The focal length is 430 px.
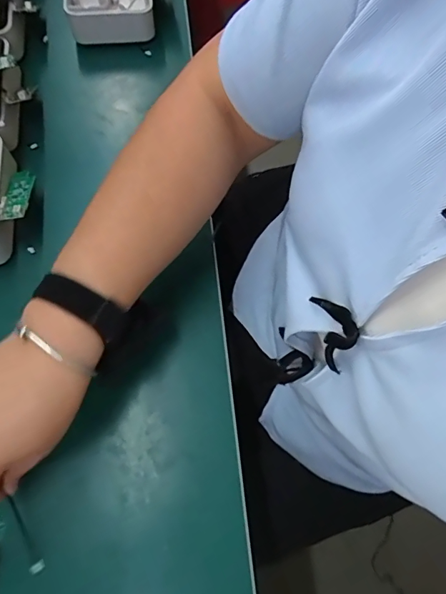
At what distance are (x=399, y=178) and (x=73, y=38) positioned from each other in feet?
1.495

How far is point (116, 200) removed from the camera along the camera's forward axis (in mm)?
296

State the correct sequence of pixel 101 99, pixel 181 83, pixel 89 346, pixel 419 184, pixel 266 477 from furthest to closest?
1. pixel 266 477
2. pixel 101 99
3. pixel 181 83
4. pixel 89 346
5. pixel 419 184

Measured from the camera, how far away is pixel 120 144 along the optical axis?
1.566ft

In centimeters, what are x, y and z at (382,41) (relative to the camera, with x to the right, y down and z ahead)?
(8.2, -13.1, 21.4)

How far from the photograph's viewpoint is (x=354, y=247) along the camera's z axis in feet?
0.827

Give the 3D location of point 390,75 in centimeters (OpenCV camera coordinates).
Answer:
(8.6, -11.3, 21.5)

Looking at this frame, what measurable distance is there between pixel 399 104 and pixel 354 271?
9.3 cm

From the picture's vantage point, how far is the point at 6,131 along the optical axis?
42.7 cm

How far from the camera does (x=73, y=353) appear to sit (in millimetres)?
282

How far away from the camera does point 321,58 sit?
272 mm

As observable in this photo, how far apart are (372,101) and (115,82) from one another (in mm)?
363

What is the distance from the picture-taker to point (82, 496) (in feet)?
1.323

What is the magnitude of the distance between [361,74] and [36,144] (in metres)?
0.357

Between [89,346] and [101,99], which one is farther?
[101,99]

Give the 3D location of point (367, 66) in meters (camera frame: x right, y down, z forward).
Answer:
(0.077, -0.122, 0.222)

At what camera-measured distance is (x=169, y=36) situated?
507 millimetres

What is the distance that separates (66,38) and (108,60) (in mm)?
56

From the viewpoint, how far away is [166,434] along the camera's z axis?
43.5cm

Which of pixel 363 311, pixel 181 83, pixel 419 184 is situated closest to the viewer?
pixel 419 184

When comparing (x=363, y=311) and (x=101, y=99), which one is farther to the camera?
(x=101, y=99)

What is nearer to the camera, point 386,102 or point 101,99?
point 386,102

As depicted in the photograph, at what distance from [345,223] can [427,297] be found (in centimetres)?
6.5
